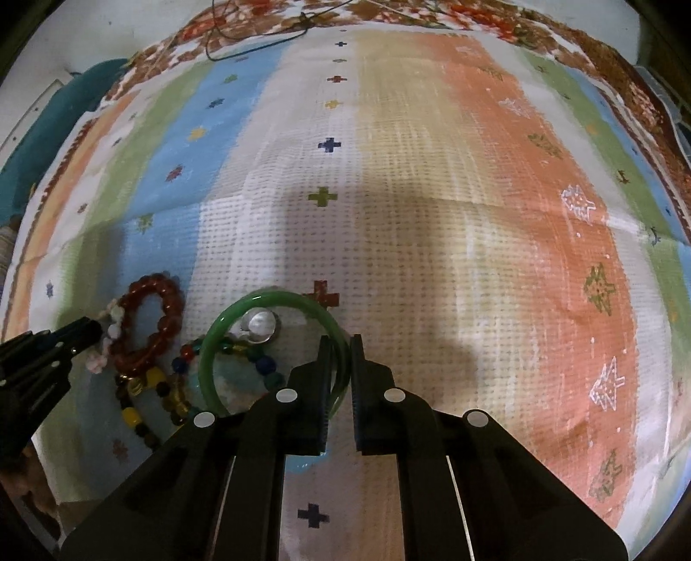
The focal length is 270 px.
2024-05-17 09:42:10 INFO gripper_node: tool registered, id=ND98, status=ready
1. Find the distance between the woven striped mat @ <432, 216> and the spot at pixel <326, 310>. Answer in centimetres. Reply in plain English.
Just about 7.9 centimeters.
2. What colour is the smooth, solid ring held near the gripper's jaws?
The smooth ring is green.
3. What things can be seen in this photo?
Bangle, beaded bracelets, striped cloth, floral fabric, thin dark cord, black grippers
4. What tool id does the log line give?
ND98
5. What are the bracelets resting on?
They are resting on a striped cloth.
